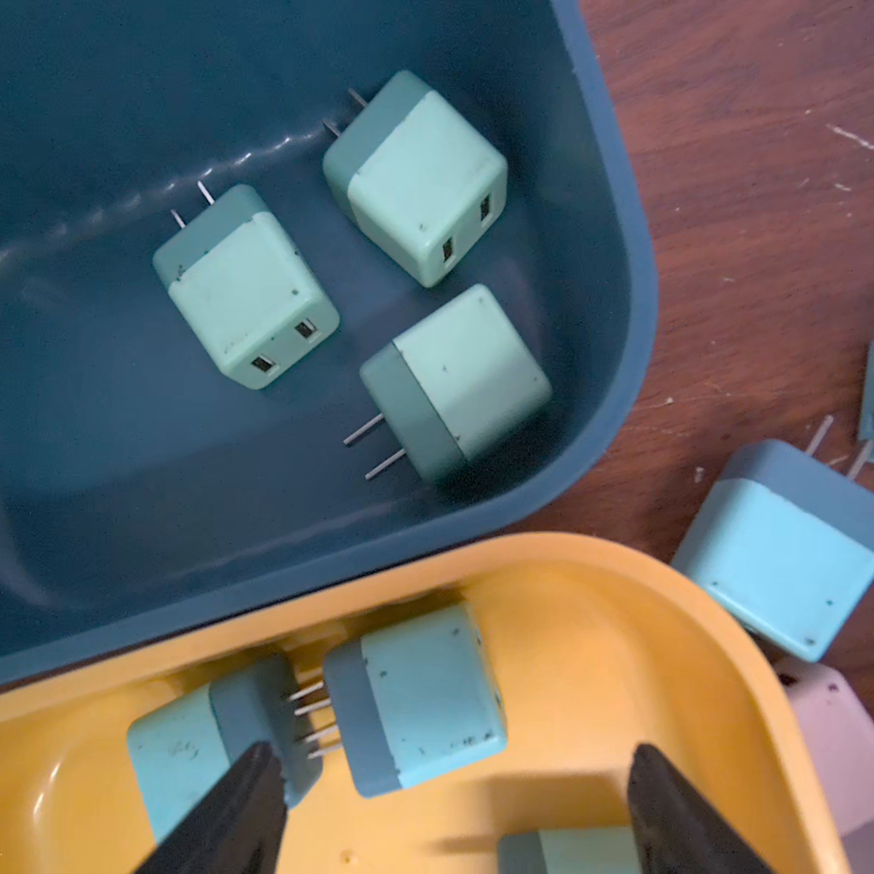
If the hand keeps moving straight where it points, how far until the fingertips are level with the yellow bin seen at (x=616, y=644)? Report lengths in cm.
5.5

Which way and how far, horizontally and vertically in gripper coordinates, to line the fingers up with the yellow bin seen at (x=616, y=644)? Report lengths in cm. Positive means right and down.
[5.4, 2.8]

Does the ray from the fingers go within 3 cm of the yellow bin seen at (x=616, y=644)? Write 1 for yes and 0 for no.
0

